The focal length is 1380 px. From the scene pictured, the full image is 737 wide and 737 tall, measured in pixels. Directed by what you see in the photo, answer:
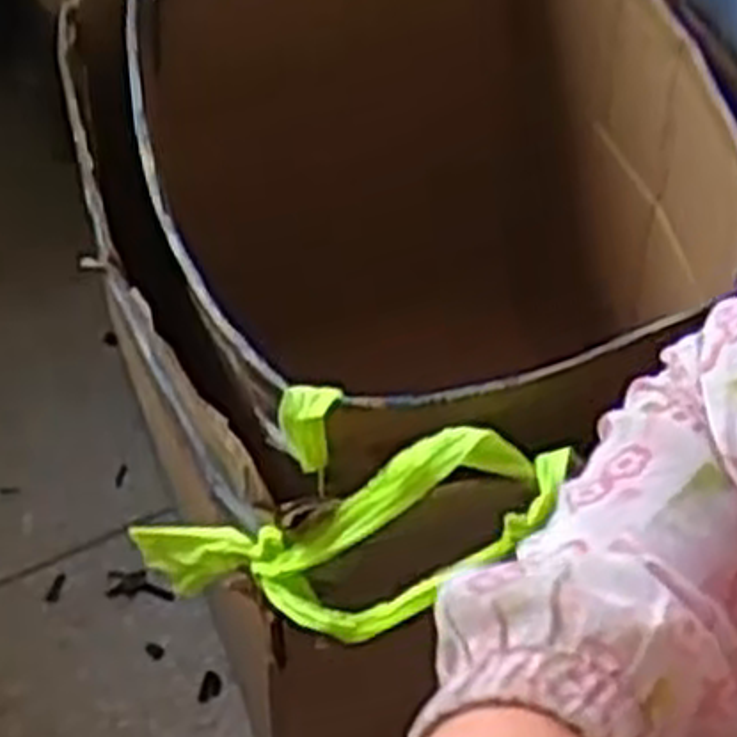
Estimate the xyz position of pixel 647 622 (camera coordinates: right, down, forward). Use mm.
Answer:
(71, 65, 349)

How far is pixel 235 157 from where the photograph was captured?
122.9 cm

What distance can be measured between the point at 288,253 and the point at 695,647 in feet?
3.408

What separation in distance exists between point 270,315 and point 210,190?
0.652 feet

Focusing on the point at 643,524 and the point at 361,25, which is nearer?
the point at 643,524

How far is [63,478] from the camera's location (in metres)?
1.422

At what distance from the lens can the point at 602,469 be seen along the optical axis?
1.360ft

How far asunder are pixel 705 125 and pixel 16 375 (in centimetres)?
77.7

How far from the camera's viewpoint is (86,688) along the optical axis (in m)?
1.295

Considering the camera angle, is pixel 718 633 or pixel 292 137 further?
pixel 292 137

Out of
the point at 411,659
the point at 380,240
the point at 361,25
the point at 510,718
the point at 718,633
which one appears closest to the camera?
the point at 510,718

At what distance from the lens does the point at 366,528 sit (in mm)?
834

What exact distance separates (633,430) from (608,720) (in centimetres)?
11.1

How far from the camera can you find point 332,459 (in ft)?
2.962

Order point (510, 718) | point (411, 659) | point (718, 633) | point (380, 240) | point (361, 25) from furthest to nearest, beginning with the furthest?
point (380, 240)
point (361, 25)
point (411, 659)
point (718, 633)
point (510, 718)

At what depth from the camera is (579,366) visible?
89.3 centimetres

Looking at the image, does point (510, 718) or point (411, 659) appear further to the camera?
point (411, 659)

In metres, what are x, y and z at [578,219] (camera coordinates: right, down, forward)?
(0.233, -0.163, 1.568)

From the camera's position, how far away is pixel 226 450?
88.1cm

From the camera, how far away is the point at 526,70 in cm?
136.7

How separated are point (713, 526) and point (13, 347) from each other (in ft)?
4.002

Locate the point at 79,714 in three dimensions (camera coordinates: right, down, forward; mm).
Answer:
(-273, 327, 1277)

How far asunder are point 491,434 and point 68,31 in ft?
1.621
